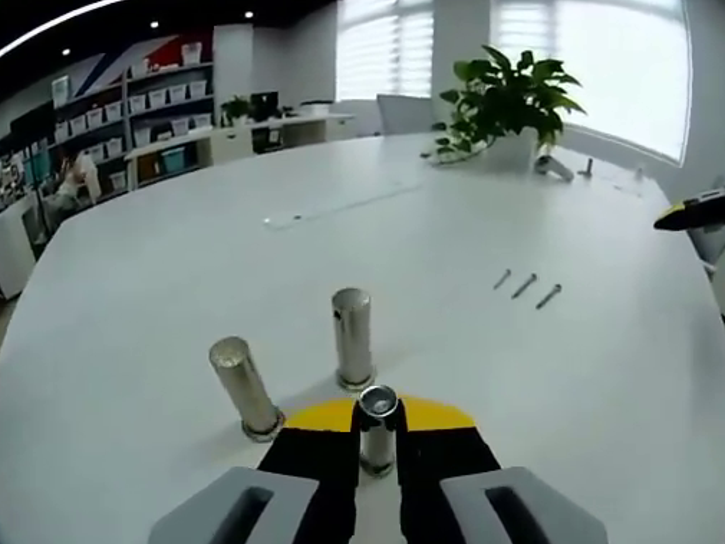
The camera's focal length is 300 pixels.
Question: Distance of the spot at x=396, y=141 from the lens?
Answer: 107.8 cm

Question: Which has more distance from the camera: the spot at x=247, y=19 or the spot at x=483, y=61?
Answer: the spot at x=247, y=19

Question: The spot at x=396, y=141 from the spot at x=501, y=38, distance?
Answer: 199.6 cm

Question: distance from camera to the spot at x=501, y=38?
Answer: 184.3 cm

